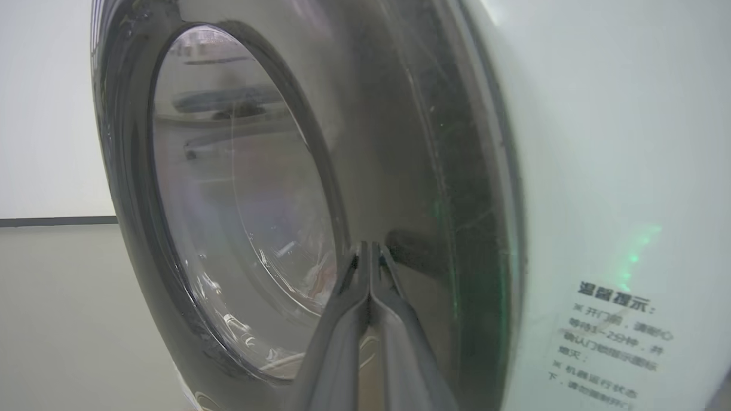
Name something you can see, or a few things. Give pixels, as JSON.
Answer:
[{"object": "washer", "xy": [605, 106]}]

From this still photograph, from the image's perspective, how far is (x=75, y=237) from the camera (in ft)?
3.446

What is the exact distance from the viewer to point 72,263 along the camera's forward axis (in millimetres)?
908

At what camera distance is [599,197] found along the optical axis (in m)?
0.072

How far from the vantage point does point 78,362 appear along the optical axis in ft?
1.909

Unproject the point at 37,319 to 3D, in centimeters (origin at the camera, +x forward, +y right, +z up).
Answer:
(67.5, -81.9, -28.8)

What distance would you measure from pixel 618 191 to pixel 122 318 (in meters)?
0.974

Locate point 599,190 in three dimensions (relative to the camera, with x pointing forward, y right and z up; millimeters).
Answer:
(72, 58, 4)

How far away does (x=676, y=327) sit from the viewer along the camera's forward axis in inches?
2.87

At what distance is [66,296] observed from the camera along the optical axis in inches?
30.14

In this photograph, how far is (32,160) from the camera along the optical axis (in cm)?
89.2

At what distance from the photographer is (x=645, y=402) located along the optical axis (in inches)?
3.13
